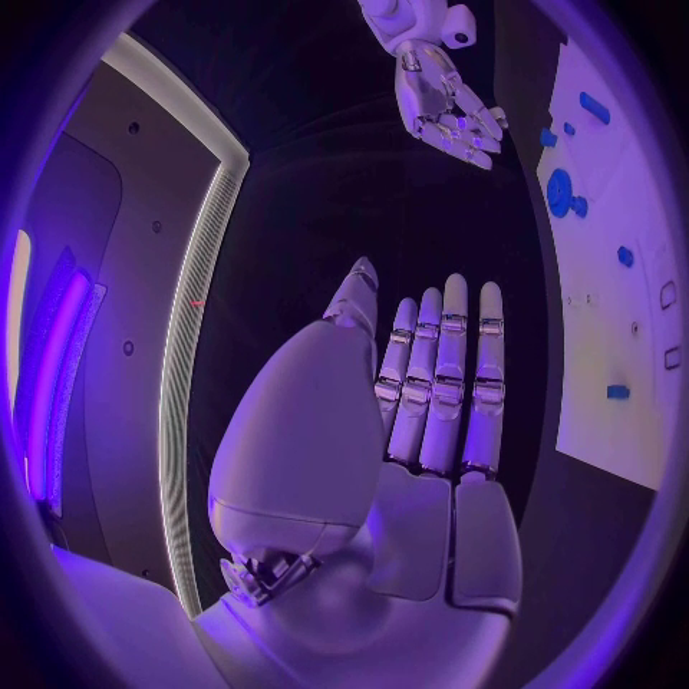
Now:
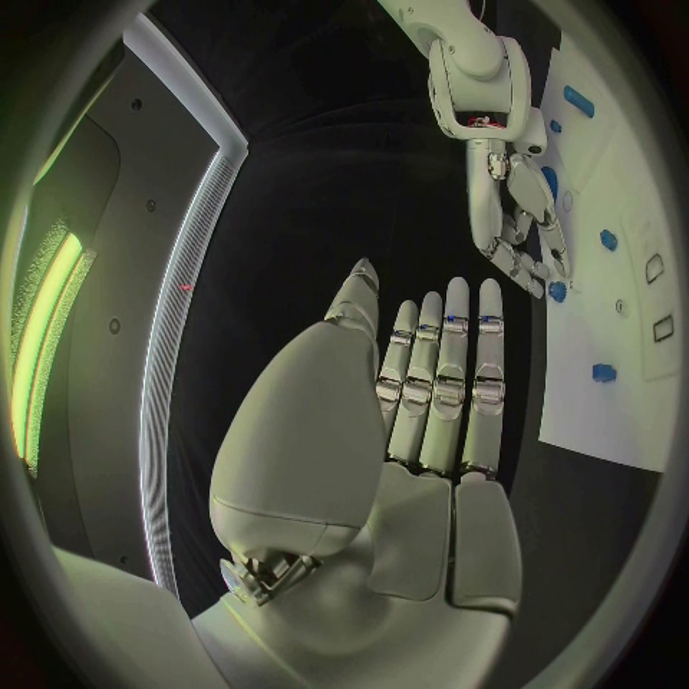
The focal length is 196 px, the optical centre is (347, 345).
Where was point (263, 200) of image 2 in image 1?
[268, 210]
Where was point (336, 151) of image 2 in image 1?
[339, 155]
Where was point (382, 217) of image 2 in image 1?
[390, 221]
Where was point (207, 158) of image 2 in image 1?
[209, 173]
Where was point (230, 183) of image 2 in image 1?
[234, 195]
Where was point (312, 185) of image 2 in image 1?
[317, 193]
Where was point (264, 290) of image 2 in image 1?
[276, 303]
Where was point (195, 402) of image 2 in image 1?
[213, 416]
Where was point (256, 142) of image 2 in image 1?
[257, 153]
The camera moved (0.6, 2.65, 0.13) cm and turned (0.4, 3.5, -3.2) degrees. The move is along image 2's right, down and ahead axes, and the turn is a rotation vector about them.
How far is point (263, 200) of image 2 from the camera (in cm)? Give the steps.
Same point in image 1: (268, 210)
Lens distortion: too large to triangulate
Estimated depth ≈ 84.5 cm
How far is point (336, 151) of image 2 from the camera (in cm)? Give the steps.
Same point in image 1: (339, 155)
Lens distortion: small
With the camera's turn undone = (339, 155) rotated by (-0.4, -3.5, 3.2) degrees = (338, 157)
Shift in y = 157 − 151 = 6 px, too small to triangulate
Estimated depth ≈ 74.6 cm
